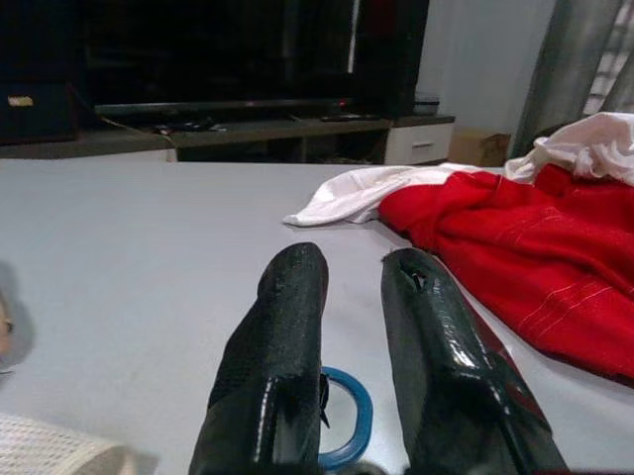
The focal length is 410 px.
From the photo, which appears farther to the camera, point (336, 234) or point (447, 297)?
point (336, 234)

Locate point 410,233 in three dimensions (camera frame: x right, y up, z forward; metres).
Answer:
(0.084, 0.006, 0.397)

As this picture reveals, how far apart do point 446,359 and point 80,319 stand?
0.279m

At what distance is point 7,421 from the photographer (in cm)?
19.2

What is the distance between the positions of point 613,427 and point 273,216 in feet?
1.169

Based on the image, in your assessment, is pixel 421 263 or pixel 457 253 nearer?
pixel 421 263

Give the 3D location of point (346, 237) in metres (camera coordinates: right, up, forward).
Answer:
(0.022, 0.002, 0.424)

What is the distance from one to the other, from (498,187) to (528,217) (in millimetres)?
72

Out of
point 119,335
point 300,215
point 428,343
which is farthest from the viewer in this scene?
point 300,215

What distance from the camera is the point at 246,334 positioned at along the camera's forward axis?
69 mm

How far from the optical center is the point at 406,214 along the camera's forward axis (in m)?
0.401

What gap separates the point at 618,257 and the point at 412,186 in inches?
7.70

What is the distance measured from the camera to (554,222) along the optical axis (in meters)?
0.314

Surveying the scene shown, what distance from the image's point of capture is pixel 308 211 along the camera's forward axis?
465 mm

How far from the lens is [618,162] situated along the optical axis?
37.2 centimetres

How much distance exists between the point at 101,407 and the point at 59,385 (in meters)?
0.032

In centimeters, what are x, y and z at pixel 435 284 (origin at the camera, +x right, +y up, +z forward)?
(2.1, -0.9, 7.6)

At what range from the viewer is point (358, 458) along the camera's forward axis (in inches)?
7.30

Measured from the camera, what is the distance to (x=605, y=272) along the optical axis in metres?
0.268

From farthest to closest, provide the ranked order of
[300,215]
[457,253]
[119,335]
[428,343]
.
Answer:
[300,215]
[457,253]
[119,335]
[428,343]

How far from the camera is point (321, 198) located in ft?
1.674

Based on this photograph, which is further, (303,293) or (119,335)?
(119,335)

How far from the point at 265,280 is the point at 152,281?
26.6 cm
